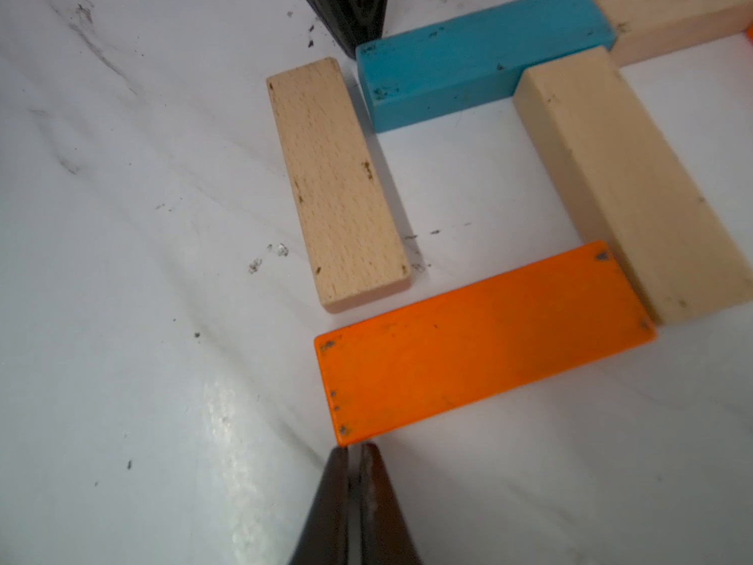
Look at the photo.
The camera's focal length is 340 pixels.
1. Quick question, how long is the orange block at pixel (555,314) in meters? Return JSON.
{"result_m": 0.088}
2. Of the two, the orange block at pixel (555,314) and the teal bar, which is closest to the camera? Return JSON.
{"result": "orange block"}
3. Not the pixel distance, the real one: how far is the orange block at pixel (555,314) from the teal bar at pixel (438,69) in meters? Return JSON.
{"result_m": 0.089}
